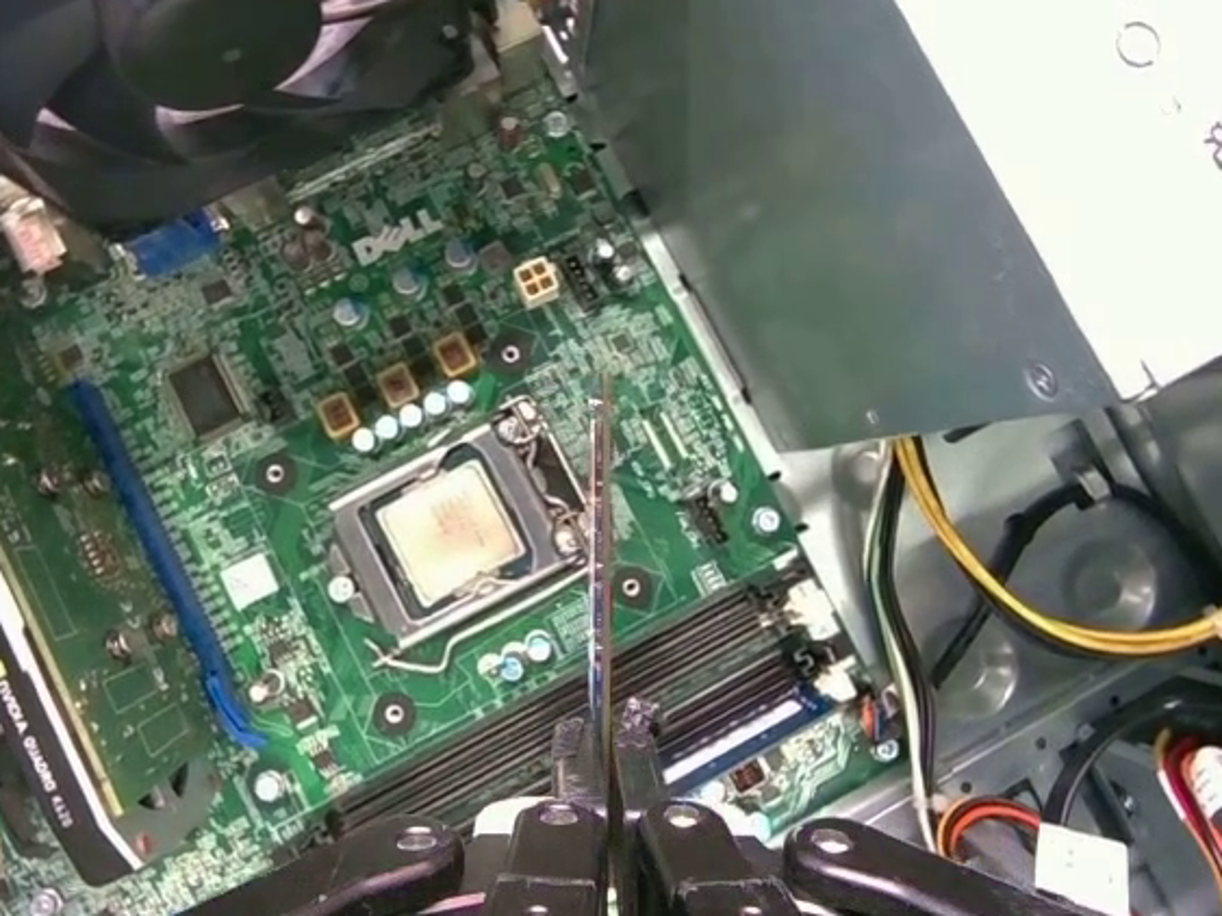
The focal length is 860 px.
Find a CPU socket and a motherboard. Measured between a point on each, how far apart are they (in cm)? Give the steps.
CPU socket: at (474, 522), depth: about 23.9 cm
Motherboard: at (246, 463), depth: about 24.4 cm
Offset in the image plane: about 6.7 cm
Depth offset = 24.4 - 23.9 = 0.5 cm
Straight-line distance = sqrt(offset in the image plane^2 + depth offset^2) = sqrt(6.7^2 + 0.5^2) = 6.7 cm
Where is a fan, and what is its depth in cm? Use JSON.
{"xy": [142, 51], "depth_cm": 14.6}
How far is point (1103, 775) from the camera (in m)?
0.244
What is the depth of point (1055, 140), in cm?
11.2
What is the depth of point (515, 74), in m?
0.247
